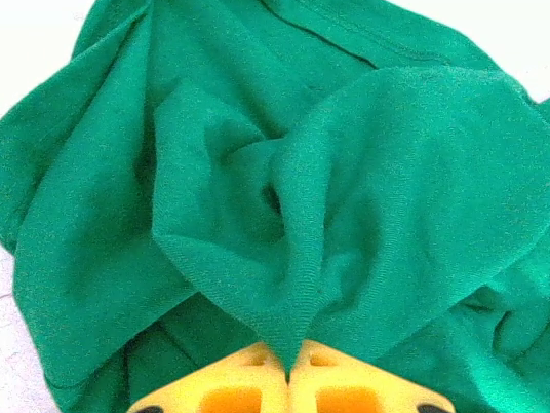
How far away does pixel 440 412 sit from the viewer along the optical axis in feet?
0.20

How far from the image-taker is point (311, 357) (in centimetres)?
8.1

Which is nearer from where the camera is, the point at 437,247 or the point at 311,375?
the point at 311,375

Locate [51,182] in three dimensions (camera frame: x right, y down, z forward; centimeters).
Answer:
(-8.0, -0.9, 14.6)

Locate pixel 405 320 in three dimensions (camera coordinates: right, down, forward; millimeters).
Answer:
(39, 34, 119)

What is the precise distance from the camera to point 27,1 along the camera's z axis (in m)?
0.18

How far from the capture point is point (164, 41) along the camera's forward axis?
0.18 meters

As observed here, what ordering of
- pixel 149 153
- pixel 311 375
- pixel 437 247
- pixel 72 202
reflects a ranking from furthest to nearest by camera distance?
pixel 149 153 > pixel 72 202 > pixel 437 247 > pixel 311 375

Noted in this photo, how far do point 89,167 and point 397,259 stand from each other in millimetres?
113

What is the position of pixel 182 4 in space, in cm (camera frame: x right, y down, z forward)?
(-4.3, -9.4, 18.8)

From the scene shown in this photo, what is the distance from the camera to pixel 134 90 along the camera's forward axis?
16.6 cm

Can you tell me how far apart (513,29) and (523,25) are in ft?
0.04

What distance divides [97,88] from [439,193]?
0.14 m

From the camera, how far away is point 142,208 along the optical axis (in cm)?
15.7

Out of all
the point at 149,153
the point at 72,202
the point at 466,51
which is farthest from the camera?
the point at 466,51

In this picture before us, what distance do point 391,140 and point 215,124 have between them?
73 mm

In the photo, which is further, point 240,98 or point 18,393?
point 240,98

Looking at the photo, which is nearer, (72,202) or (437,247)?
(437,247)

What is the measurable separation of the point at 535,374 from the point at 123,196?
0.580ft

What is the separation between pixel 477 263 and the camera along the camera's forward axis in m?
0.12

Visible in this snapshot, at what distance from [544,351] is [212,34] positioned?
0.20 m

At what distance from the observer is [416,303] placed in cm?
12.0

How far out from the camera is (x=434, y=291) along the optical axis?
119 millimetres
